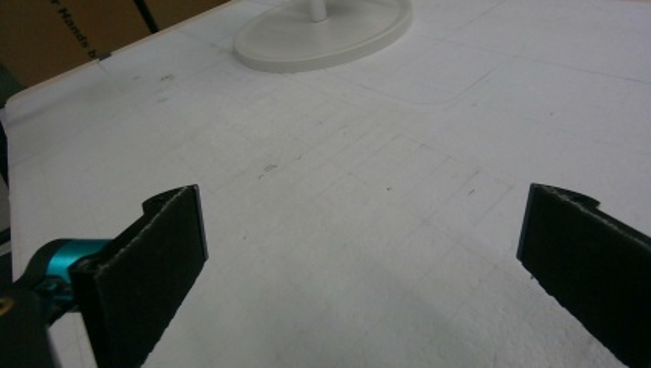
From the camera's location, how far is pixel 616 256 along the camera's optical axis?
6.3cm

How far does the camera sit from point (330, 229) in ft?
0.590

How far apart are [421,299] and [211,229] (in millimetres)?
124

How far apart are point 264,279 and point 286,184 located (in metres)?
0.066

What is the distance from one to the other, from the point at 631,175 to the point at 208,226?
0.750ft

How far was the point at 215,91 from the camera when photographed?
1.080 feet

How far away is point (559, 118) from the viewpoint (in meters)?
0.205

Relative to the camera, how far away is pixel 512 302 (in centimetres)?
13.5

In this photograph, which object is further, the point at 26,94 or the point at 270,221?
the point at 26,94

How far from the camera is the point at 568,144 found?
0.618 feet

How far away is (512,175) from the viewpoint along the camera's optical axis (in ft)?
0.595

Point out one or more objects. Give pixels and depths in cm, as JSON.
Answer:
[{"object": "white table", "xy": [346, 190], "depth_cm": 19.8}]

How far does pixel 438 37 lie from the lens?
316mm

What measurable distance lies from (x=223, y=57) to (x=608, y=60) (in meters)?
0.361

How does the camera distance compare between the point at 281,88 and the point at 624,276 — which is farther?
the point at 281,88

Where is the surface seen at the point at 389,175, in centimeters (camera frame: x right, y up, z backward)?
(3.9, 0.5, -20.0)

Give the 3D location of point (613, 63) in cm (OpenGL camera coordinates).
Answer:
(20.4, 8.5, -23.4)

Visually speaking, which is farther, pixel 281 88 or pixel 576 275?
pixel 281 88
